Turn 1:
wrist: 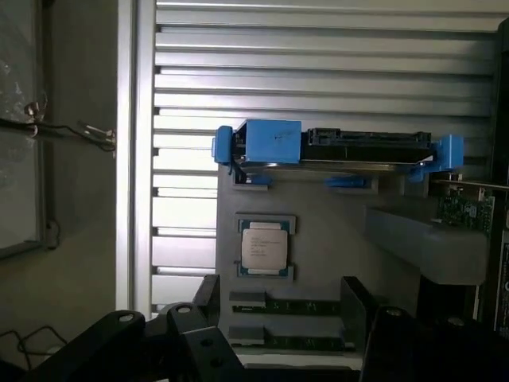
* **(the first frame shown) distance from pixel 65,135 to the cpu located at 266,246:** 44.3 centimetres
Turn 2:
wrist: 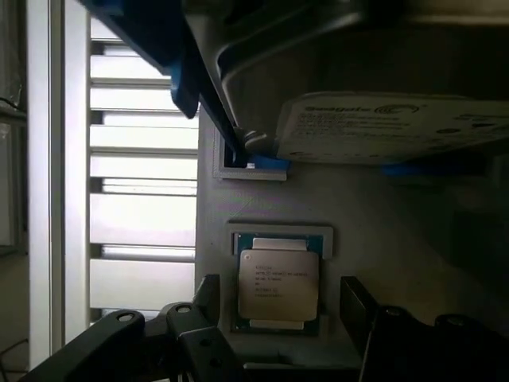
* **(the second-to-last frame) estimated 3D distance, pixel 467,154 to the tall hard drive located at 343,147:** 22.7 centimetres
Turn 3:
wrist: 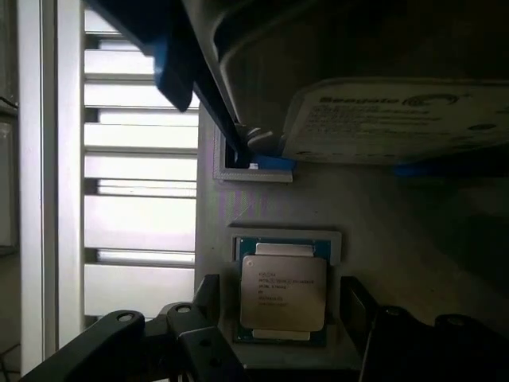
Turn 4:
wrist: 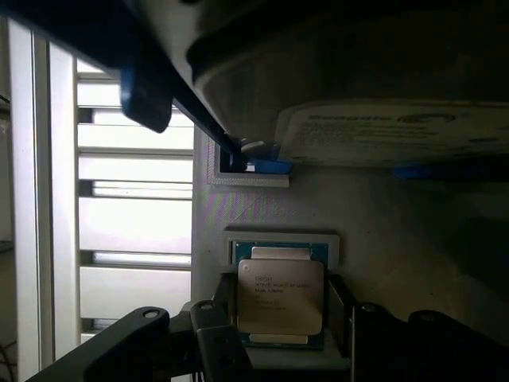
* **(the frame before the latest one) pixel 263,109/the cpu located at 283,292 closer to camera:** Pixel 263,109
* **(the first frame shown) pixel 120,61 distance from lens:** 30.5 centimetres
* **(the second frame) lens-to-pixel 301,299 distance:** 16.4 centimetres
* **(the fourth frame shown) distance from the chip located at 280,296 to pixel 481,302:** 10.6 centimetres
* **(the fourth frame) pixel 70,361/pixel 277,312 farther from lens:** Pixel 277,312
